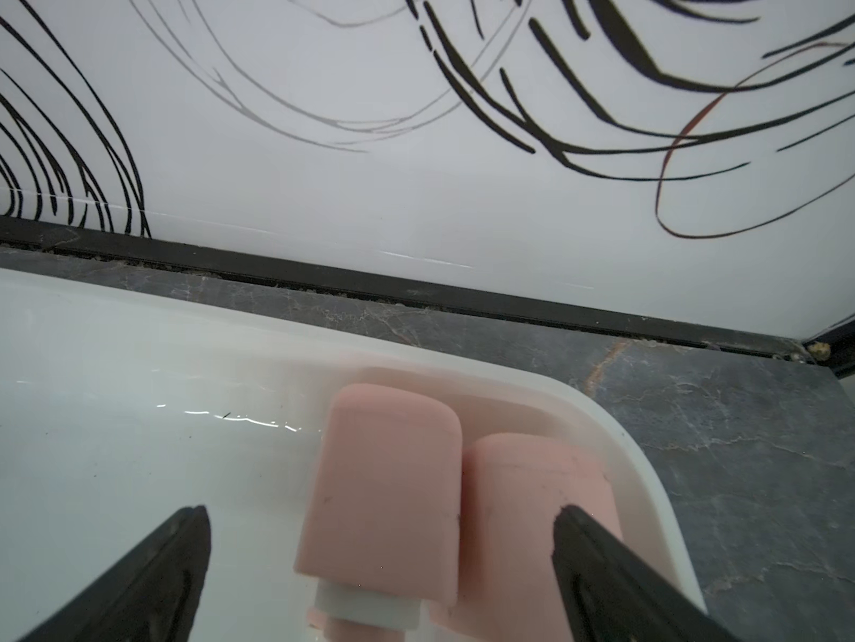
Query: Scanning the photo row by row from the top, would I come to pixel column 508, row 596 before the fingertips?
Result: no
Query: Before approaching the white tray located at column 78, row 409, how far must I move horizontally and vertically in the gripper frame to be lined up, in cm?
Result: left 16 cm, down 3 cm
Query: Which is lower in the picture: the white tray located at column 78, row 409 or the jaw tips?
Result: the jaw tips
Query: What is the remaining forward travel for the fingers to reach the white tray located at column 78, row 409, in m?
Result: 0.08 m
